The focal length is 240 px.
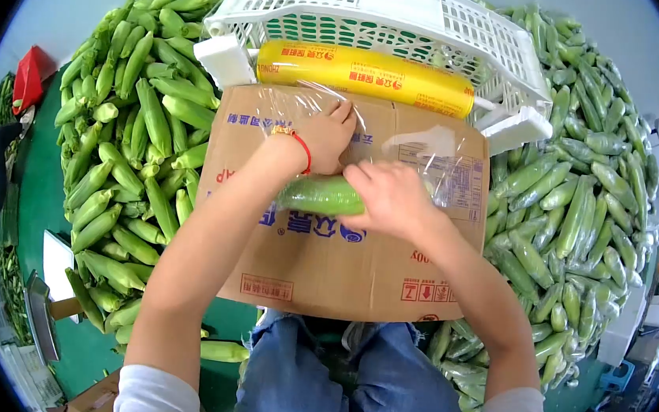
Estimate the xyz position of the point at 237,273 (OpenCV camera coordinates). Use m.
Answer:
(-0.132, 0.097, 0.325)

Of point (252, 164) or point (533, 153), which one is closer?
point (252, 164)

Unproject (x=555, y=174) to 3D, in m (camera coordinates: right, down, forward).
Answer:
(0.648, -0.089, 0.466)

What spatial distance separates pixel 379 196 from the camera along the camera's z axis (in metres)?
0.28

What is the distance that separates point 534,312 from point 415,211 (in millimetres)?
646

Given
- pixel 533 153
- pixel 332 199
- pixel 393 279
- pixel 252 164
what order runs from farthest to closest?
pixel 533 153 → pixel 393 279 → pixel 332 199 → pixel 252 164

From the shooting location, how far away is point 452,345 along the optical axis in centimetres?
56.7

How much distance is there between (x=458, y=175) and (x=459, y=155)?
3.5 centimetres

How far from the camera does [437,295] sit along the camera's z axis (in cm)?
34.7

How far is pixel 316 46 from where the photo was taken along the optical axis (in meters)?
0.37

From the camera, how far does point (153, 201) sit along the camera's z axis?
51.4cm

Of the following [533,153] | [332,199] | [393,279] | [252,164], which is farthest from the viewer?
[533,153]

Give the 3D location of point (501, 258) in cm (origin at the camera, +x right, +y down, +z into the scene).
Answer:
(45.5, 14.1, 51.9)

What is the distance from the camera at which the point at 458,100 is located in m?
0.39

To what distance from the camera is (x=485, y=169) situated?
37.7 centimetres

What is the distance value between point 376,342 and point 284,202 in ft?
0.98

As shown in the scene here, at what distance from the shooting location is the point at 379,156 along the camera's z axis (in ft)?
1.22

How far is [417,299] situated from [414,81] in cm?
37.2

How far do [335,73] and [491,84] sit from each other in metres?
0.34

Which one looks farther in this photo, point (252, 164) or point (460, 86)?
point (460, 86)

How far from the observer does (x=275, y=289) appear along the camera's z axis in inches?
12.83

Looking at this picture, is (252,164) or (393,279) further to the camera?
(393,279)

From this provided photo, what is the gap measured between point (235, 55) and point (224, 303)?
1.989ft
